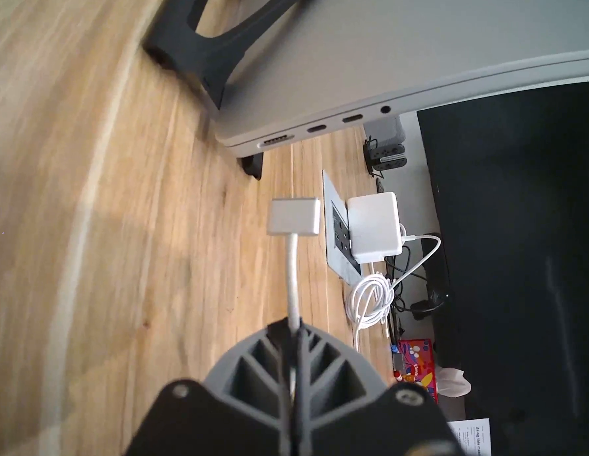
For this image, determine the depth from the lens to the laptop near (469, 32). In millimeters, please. Approximately 111 mm.
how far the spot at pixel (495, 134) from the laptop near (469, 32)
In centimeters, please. Roughly 128 cm.
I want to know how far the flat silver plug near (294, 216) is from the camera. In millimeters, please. About 111 mm.
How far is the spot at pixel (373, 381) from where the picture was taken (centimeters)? Depth: 8 cm.
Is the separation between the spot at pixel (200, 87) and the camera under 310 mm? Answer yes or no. yes
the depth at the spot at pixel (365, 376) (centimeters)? 8 cm, roughly.
